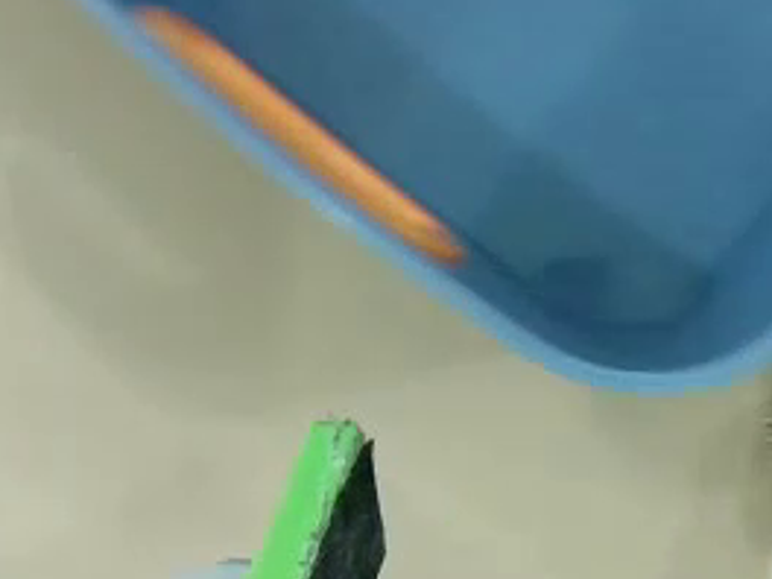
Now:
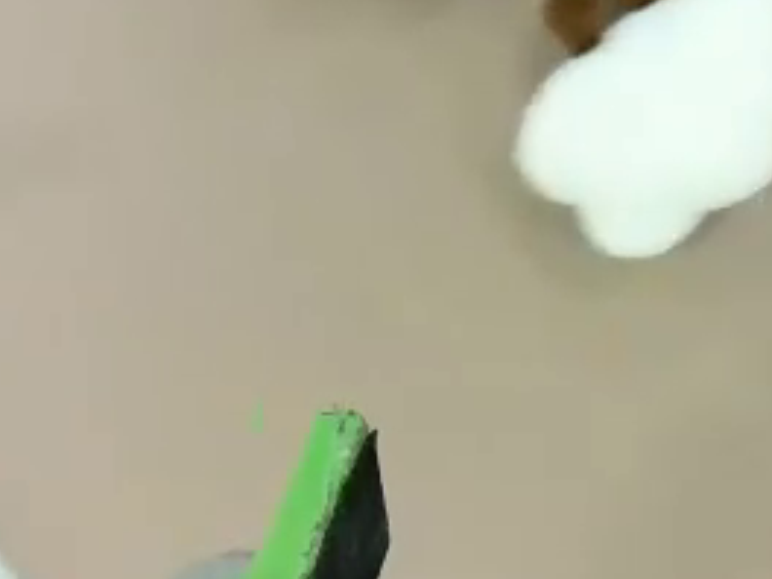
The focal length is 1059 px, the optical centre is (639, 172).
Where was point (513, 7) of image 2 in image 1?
out of view
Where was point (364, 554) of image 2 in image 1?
on the gripper
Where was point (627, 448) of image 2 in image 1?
out of view
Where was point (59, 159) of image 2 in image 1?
out of view
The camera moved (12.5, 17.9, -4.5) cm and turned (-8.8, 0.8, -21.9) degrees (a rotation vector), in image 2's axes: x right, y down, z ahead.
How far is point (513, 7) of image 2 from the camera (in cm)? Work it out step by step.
In image 1: out of view, so can't triangulate
Depth ~ 35.3 cm
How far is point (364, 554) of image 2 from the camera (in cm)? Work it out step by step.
In image 1: it moves with the camera, so can't triangulate
Depth ~ 12.9 cm
